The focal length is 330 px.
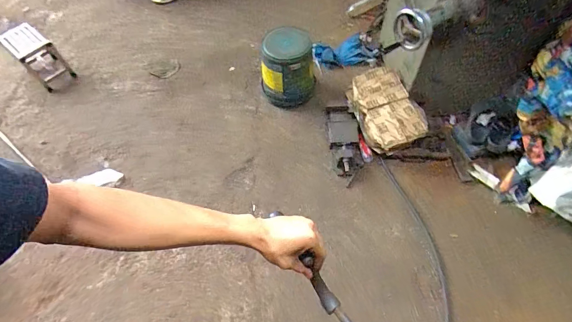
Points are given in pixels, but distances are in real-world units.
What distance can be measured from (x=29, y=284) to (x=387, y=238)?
144.8cm

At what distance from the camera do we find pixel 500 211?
1465 millimetres

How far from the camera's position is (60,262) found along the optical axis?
131.3 centimetres

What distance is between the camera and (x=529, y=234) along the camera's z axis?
1.409 metres

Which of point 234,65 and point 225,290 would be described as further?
point 234,65

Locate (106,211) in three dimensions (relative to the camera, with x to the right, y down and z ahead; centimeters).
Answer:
(-21.0, 5.9, 39.2)

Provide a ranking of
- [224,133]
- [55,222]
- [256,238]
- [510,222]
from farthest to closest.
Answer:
1. [224,133]
2. [510,222]
3. [256,238]
4. [55,222]

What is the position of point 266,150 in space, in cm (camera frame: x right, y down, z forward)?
(-10.0, -5.5, 171.1)

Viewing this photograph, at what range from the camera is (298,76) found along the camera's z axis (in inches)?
66.71

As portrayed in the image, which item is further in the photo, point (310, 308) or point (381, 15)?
point (381, 15)

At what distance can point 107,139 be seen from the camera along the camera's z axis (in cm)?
172.1

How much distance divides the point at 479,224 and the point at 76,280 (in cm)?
170.7

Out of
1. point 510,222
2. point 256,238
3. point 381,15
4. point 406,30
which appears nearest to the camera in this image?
point 256,238

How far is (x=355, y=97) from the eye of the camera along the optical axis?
1635 mm

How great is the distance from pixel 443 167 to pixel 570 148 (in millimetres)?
469

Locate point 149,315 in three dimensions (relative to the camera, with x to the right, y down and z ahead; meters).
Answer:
(-0.521, 0.591, 1.283)

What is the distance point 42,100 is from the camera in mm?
1814

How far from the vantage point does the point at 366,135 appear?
1.559 metres

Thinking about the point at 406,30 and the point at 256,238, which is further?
the point at 406,30

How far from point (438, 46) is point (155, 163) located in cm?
142.1

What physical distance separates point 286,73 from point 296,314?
3.684ft

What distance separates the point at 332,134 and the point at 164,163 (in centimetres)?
84.1

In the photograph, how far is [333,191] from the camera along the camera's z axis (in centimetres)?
156.1
